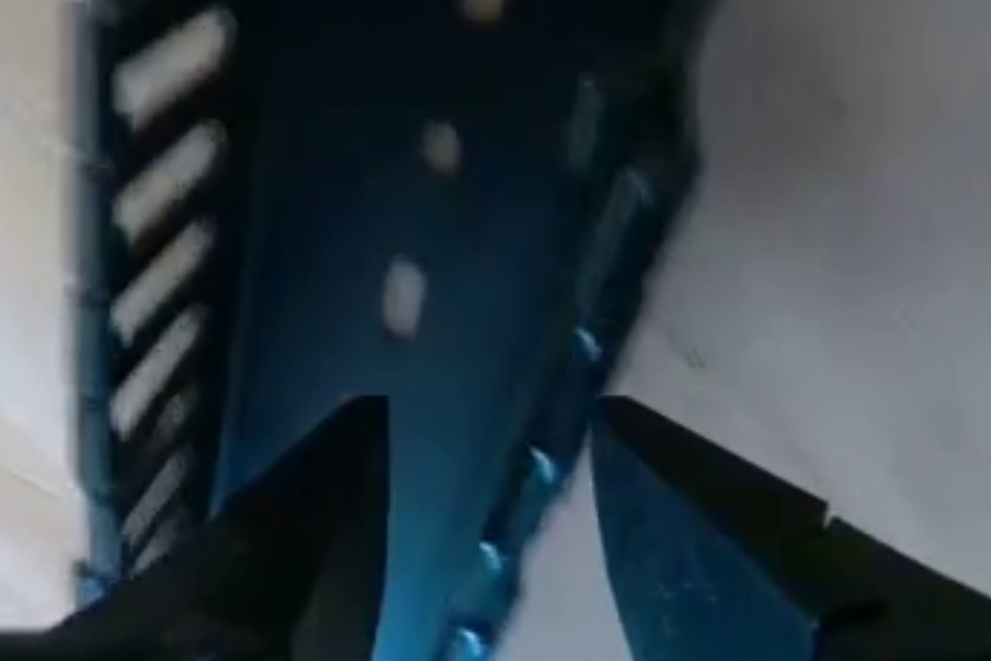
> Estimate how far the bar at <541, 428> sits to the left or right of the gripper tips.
0.8 centimeters right
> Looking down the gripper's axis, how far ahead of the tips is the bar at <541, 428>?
2.4 centimeters
